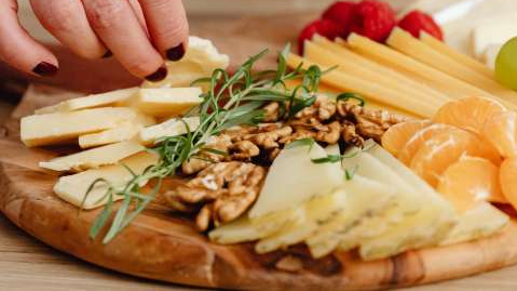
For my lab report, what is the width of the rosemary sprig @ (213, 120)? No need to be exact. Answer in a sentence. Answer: The real-world width of the rosemary sprig @ (213, 120) is close to 32 millimetres.
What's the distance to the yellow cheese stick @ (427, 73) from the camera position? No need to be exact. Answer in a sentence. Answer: The distance from the camera to the yellow cheese stick @ (427, 73) is 791 millimetres.
